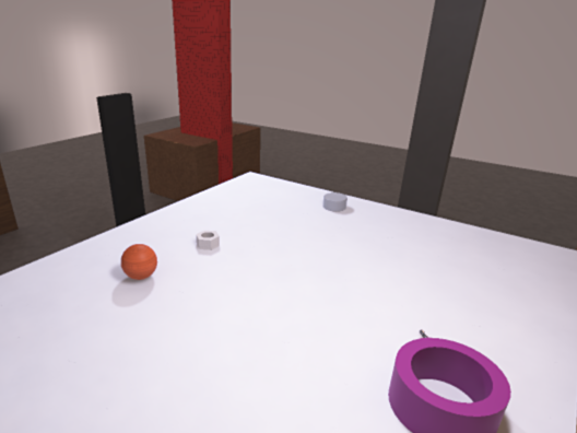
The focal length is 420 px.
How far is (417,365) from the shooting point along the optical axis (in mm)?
474

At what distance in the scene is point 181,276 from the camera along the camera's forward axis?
0.655 meters

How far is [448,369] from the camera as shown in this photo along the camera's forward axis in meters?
0.478

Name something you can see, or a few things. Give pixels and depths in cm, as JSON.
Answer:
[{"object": "nut", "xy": [208, 240], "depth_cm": 73.0}, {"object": "ball", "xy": [139, 261], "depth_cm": 60.7}, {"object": "cylinder", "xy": [334, 201], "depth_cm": 91.4}]

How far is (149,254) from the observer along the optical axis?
0.620 metres

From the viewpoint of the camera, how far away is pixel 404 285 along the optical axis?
2.190ft

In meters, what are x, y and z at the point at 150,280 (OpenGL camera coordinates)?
(-0.220, -0.103, -0.638)

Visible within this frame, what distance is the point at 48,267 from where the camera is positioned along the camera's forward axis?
655mm

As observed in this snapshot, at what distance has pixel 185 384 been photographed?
452 mm

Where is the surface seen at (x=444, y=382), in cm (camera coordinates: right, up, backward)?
(17.5, -19.0, -48.6)

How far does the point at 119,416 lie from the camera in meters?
0.406
